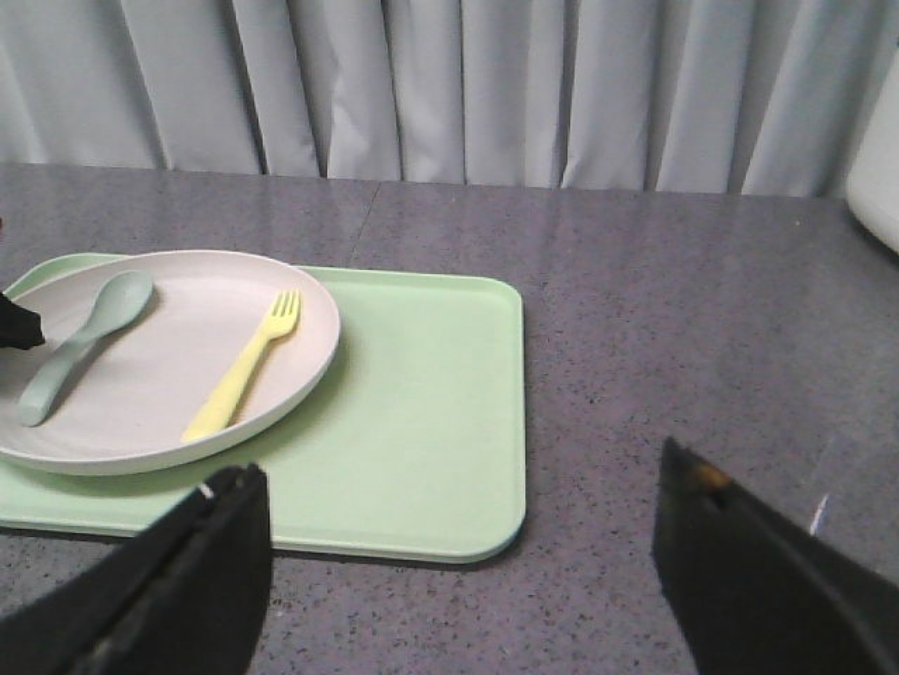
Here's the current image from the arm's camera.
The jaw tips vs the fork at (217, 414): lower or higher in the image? Lower.
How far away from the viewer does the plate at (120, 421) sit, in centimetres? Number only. 40.8
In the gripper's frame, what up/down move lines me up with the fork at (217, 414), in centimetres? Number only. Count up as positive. -11.8
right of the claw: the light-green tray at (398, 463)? Nope.
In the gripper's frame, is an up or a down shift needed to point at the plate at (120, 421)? down
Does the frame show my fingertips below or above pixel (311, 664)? Above.
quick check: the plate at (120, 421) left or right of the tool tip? left
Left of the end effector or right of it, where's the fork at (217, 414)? left
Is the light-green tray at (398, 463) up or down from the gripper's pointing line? down
